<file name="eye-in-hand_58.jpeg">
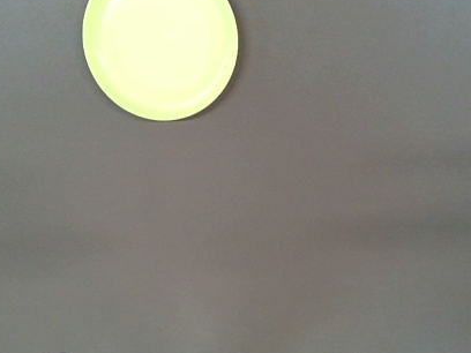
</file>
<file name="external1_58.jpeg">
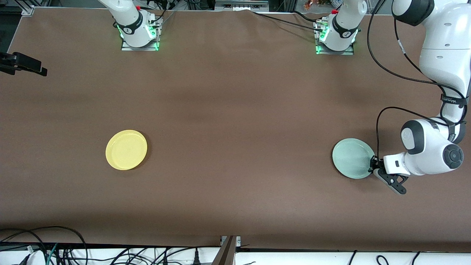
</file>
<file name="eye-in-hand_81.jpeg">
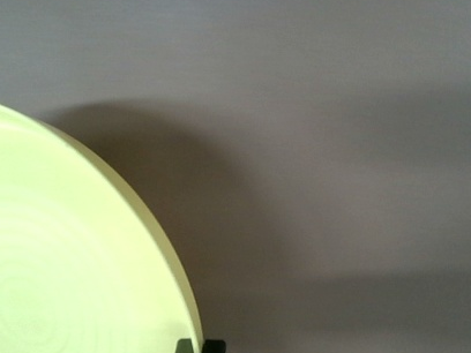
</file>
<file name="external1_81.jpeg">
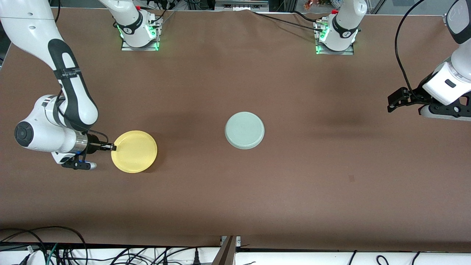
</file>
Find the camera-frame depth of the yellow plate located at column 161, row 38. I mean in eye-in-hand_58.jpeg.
~549 millimeters
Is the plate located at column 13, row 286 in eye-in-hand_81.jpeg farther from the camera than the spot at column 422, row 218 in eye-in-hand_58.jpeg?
no
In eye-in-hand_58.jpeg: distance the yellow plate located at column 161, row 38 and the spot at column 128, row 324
~416 millimeters
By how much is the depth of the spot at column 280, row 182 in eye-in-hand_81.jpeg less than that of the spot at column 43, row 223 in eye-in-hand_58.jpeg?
428 millimeters
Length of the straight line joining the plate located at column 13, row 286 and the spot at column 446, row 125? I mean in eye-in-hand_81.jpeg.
~195 millimeters
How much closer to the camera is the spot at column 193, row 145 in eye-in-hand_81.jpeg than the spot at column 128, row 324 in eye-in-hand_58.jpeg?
465 millimeters
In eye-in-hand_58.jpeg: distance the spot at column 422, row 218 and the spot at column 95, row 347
~524 millimeters
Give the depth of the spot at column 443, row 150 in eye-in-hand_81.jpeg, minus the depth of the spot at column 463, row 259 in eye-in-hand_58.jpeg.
-434 millimeters
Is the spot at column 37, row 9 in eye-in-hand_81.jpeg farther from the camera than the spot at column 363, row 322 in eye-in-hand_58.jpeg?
no
